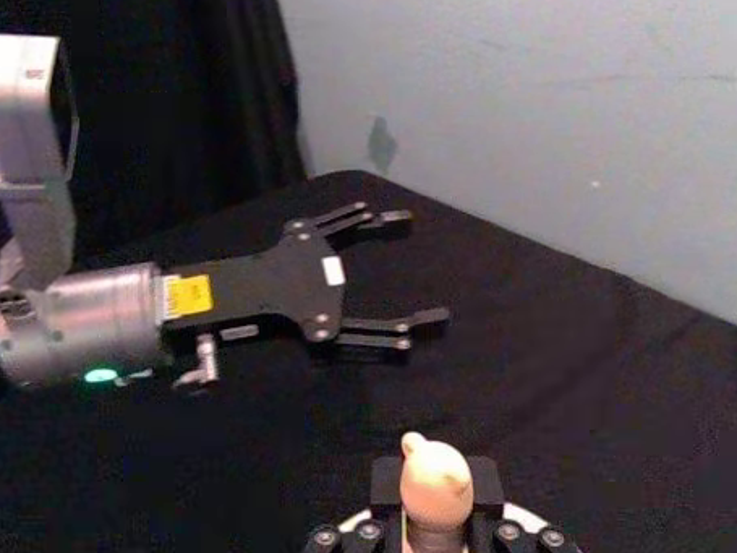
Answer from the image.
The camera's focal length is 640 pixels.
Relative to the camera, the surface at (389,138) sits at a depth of 77.5 cm.
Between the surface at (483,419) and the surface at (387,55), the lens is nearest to the surface at (483,419).
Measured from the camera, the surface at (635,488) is 35.1 cm away.
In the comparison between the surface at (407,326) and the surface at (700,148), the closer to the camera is the surface at (407,326).
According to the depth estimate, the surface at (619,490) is 35.2 cm from the camera.
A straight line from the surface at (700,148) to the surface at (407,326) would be 26.8 cm long.
